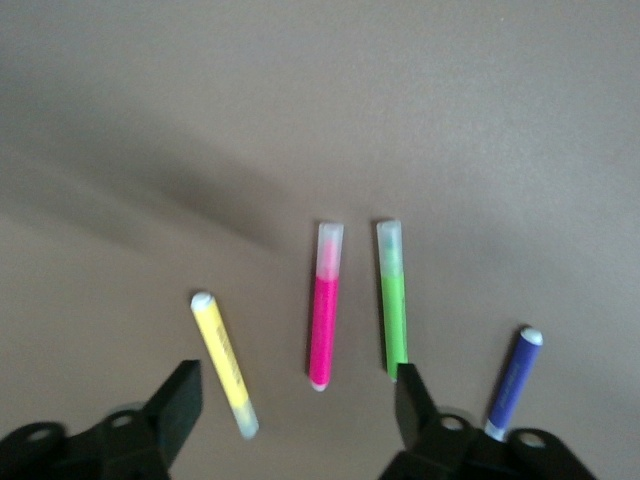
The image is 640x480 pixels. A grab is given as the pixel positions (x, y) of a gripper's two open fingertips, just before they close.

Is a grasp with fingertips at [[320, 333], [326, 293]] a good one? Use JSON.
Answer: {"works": false, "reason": "too_narrow"}

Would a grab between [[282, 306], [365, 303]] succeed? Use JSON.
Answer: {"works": true}

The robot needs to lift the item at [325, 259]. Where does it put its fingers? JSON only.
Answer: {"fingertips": [[297, 311], [349, 312]]}

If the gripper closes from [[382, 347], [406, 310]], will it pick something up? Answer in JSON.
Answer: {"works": false, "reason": "too_narrow"}

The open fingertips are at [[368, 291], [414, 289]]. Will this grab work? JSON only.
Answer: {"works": true}

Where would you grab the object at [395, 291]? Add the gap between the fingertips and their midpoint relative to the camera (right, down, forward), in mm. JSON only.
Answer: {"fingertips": [[366, 307], [417, 300]], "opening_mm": 36, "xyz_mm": [49, 42, 273]}

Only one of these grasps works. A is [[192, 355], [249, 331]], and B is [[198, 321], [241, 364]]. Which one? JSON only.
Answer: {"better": "A", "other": "too_narrow"}

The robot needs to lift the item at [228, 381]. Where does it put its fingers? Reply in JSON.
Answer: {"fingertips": [[206, 371], [252, 363]]}

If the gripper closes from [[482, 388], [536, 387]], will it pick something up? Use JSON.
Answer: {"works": true}

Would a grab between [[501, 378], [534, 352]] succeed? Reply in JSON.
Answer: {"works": false, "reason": "too_narrow"}

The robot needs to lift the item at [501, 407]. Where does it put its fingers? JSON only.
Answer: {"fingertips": [[488, 382], [532, 385]]}

